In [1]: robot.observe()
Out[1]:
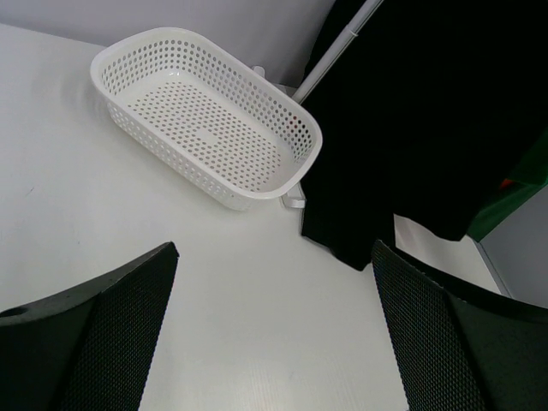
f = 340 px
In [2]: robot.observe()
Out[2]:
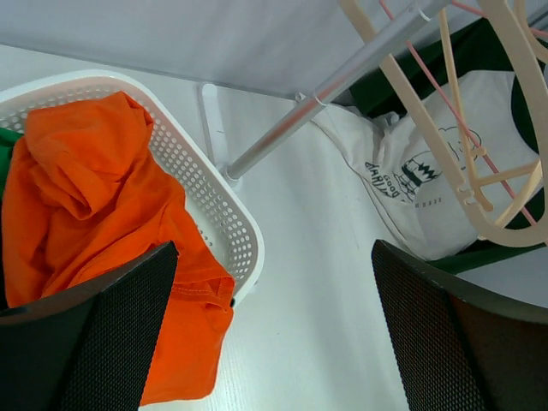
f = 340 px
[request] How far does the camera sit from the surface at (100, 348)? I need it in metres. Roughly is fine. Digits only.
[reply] 0.09
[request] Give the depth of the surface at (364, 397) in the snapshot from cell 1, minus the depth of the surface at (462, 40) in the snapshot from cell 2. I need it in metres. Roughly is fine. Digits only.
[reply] -0.13
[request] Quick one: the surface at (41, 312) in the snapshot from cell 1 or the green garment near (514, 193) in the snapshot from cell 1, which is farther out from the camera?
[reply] green garment near (514, 193) in the snapshot from cell 1
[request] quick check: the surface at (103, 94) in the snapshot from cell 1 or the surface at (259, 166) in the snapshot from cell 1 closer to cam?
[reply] surface at (103, 94) in the snapshot from cell 1
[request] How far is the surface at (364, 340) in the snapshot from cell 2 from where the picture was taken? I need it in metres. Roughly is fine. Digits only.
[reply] 0.60
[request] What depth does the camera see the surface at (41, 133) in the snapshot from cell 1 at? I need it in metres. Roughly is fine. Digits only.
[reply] 0.47
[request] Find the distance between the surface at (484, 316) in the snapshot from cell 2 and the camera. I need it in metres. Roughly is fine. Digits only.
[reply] 0.07
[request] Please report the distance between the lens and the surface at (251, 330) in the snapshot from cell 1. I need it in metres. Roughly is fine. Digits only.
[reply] 0.46
